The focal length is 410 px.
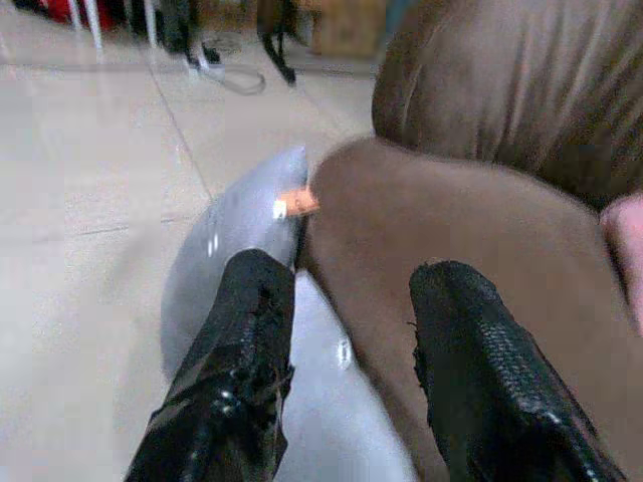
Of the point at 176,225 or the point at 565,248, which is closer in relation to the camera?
the point at 565,248

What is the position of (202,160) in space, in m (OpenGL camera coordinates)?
(-0.343, 0.218, -1.167)

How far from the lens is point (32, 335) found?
2.374 feet

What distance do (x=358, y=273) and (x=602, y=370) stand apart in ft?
0.841

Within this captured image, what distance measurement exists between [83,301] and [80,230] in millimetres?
198

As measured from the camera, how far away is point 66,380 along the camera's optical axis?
679 mm

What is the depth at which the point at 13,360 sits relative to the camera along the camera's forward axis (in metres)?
0.686

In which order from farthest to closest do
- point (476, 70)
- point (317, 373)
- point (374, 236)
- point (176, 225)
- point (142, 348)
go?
point (176, 225), point (142, 348), point (476, 70), point (374, 236), point (317, 373)

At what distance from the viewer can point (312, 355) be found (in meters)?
0.391

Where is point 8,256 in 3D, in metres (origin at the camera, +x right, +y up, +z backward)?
(-0.643, -0.042, -0.830)

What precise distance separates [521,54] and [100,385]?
2.810 feet

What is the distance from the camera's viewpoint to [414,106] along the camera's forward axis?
2.035 ft

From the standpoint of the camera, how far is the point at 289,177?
58.7cm

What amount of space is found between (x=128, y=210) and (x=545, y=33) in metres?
0.912

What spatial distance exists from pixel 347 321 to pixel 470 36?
44.6cm

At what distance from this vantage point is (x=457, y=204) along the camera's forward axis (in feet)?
1.814

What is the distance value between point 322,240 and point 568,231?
35.8 centimetres

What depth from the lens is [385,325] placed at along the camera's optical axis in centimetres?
41.3

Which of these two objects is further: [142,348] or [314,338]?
[142,348]

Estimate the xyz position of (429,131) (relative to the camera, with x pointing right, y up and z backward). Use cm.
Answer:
(17.0, 16.6, -64.3)

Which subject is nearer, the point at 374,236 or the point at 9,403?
the point at 374,236

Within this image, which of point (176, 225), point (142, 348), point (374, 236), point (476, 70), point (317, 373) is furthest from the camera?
point (176, 225)

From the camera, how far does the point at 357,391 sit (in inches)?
14.69
